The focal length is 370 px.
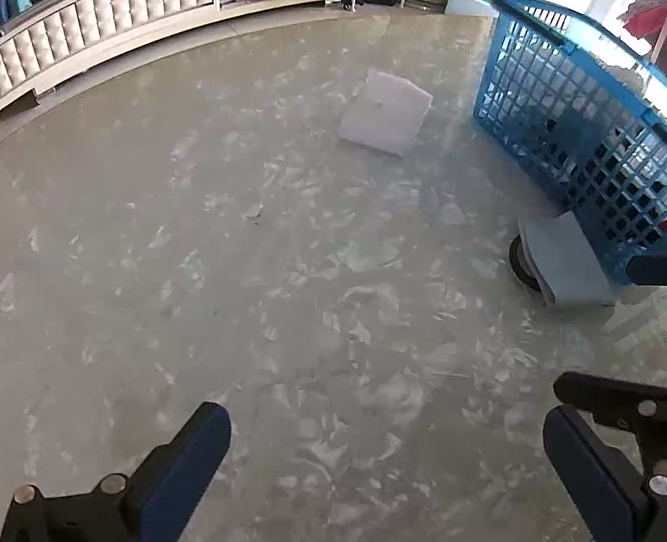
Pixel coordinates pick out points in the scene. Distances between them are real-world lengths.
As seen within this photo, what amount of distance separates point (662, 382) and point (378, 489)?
22.8 cm

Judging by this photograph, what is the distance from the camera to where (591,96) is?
17.8 centimetres

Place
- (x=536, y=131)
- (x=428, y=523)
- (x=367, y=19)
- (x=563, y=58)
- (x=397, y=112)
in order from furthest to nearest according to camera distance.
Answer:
(x=367, y=19) → (x=397, y=112) → (x=536, y=131) → (x=563, y=58) → (x=428, y=523)

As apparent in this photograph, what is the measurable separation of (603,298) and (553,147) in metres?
0.122

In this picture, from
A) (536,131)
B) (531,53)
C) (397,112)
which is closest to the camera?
(531,53)

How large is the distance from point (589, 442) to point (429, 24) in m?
0.545

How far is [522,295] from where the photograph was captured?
216mm

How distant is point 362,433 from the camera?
17.0 centimetres

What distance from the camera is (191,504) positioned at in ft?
0.253

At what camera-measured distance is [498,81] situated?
253mm

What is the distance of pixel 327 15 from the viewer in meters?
1.314

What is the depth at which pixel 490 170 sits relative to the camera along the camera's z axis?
274 millimetres

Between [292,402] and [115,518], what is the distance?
12.7 cm

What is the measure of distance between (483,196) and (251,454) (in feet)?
0.758

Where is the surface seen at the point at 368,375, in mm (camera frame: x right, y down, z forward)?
(17, 54, 186)

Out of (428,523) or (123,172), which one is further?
(123,172)

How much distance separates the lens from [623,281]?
22.1 centimetres

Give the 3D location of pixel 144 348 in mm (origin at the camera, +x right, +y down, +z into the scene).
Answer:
(-107, 41, 185)

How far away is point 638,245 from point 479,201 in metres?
0.125

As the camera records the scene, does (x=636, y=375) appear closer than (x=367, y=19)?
Yes

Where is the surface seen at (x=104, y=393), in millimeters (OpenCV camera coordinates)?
(-130, 64, 169)

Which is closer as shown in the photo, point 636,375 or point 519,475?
point 519,475

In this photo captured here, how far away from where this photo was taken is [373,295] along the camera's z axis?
0.209 metres
